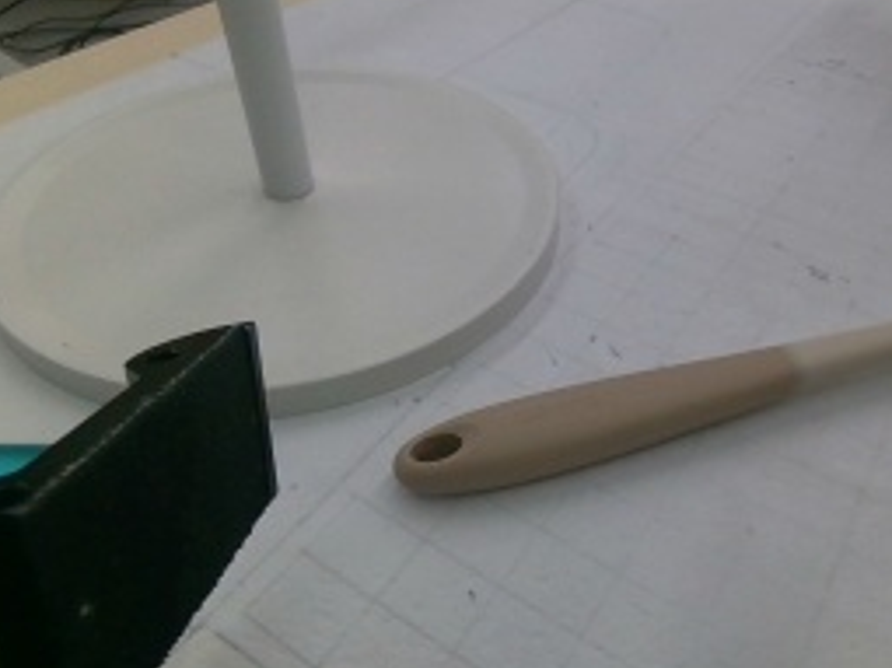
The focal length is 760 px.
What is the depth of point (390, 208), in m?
0.291
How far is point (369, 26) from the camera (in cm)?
43.9
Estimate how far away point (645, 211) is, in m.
0.315
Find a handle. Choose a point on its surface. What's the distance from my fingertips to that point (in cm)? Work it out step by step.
Where the fingertips would meet: at (621, 365), depth ≈ 11.4 cm
Handle: at (554, 431), depth ≈ 21.0 cm
Ahead = object depth - fingertip depth = 21.0 - 11.4 = 9.6 cm
Right of the fingertips ≈ -1.0 cm
Down from the fingertips ≈ 2.5 cm
Total distance = √(ahead² + right² + down²) = √(9.6² + (-1.0)² + 2.5²) = 10.0 cm
